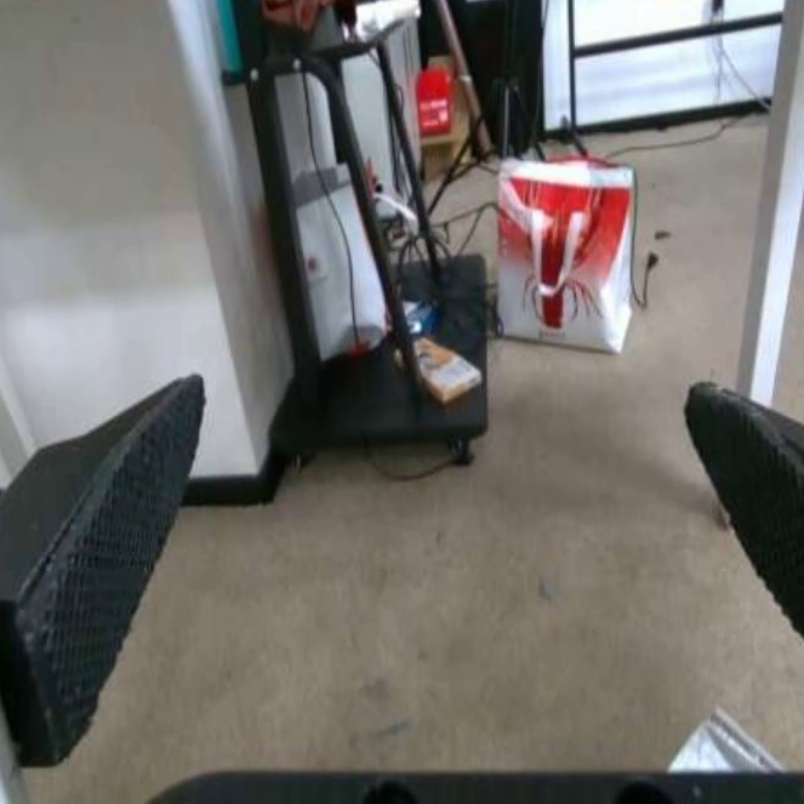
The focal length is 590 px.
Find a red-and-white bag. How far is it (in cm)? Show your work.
Pixel: (566, 211)
Edge pixels: (500, 253), (631, 256)
Size in the image = sqrt((631 - 500)**2 + (256 - 253)**2) = 131 px
Actual size ~ 27.6 cm
Depth = focal length * actual size / size in the image = 590 * 27.6 / 131 = 124.3 cm
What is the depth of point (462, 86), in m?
2.592
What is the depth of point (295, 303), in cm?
106.1
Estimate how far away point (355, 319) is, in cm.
117.0
